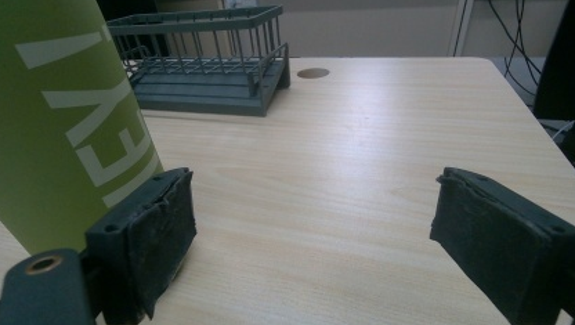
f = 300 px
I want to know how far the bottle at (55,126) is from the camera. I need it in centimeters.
The bottle at (55,126) has a depth from the camera of 10.4 cm.
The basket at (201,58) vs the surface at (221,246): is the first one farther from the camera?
Yes
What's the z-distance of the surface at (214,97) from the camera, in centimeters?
From the viewpoint of this photo, the surface at (214,97) is 36.6 cm away.
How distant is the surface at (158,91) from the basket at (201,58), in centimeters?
distance from the basket at (201,58) to the surface at (158,91) is roughly 7.2 cm
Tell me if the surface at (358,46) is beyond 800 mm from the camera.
Yes
